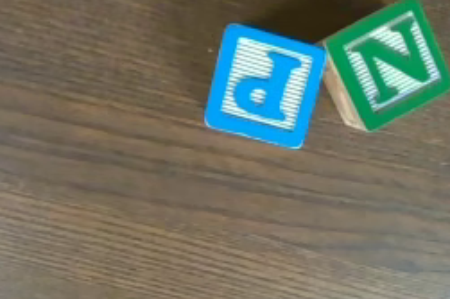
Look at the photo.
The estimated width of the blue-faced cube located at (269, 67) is 1.2 inches.
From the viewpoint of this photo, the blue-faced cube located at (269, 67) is 6.6 inches away.
